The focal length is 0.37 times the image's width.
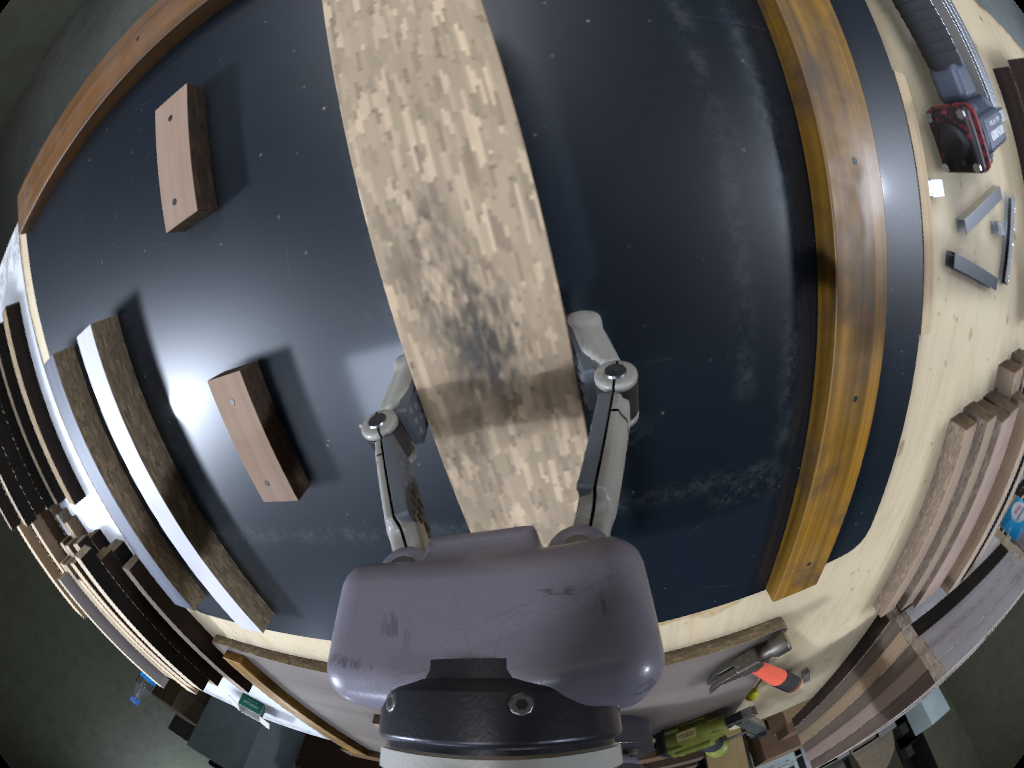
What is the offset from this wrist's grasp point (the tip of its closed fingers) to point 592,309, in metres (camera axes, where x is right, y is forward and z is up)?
(0.043, 0.048, 0.030)

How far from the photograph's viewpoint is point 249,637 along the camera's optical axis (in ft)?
1.225

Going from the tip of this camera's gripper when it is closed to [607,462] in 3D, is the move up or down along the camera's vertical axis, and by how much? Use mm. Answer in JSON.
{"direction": "down", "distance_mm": 22}

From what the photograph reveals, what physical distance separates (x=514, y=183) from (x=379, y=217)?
4.0cm

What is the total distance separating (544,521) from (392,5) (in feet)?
0.611

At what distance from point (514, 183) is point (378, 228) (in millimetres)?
41

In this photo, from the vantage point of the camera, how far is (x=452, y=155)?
0.301 ft

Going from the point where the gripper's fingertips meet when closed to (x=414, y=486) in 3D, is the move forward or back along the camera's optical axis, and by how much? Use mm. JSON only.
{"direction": "back", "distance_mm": 33}

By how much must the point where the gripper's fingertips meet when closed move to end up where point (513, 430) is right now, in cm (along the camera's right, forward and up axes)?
(0.5, -0.8, -2.0)

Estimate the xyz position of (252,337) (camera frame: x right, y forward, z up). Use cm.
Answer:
(-15.4, 18.9, 2.8)

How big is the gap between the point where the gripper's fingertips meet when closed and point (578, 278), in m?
0.071

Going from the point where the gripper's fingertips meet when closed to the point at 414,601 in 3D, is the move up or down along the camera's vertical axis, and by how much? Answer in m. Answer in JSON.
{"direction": "down", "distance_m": 0.040}

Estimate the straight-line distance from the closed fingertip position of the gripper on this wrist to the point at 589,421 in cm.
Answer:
8.7

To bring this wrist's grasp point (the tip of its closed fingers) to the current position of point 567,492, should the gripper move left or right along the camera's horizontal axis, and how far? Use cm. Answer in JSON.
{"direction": "right", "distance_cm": 2.4}

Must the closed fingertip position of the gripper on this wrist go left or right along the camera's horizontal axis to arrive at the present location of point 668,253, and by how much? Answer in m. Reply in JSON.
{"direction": "right", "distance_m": 0.080}

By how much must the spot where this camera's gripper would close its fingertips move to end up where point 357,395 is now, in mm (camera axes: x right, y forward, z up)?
(-81, 70, -12)

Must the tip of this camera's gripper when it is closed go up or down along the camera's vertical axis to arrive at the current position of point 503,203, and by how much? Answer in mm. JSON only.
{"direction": "up", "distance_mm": 44}

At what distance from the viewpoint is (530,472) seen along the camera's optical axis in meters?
0.127

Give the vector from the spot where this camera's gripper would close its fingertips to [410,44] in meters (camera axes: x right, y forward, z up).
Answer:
(-0.025, -0.051, 0.095)

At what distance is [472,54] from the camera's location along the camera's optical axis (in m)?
0.080
